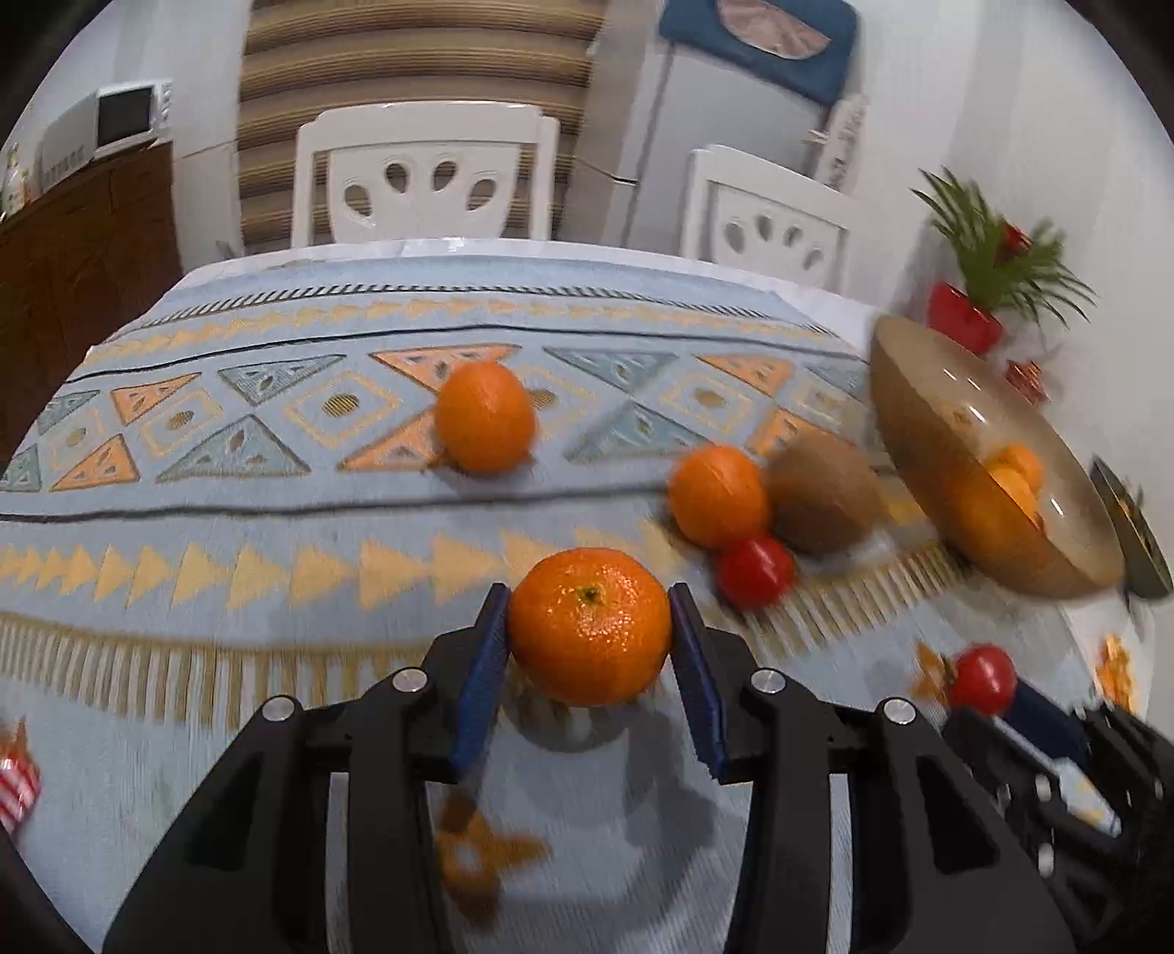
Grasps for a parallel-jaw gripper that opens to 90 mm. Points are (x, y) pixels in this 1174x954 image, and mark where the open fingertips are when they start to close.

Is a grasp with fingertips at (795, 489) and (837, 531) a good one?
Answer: No

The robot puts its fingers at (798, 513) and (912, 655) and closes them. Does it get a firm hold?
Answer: No

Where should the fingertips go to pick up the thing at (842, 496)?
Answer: [[751, 451], [869, 580]]

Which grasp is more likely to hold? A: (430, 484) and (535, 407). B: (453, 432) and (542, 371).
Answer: A

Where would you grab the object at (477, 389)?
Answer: [[412, 438], [561, 443]]

